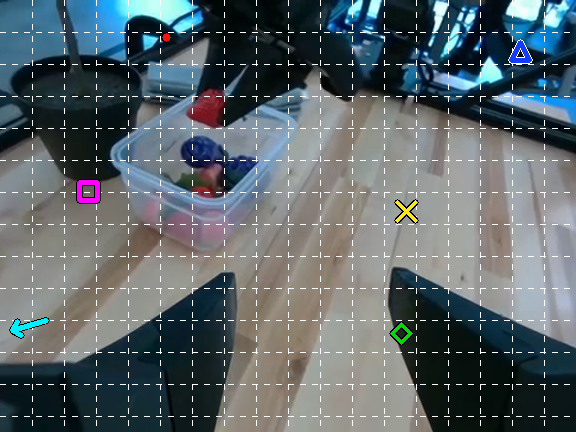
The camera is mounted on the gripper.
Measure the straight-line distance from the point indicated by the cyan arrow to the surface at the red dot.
22.0 in
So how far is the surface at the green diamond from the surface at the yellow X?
15.9 in
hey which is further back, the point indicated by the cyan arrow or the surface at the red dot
the surface at the red dot
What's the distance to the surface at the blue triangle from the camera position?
85.4 in
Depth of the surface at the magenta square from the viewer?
16.2 in
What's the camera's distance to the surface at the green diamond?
3.8 in
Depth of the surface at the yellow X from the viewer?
19.0 in
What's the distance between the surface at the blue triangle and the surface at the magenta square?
97.2 in
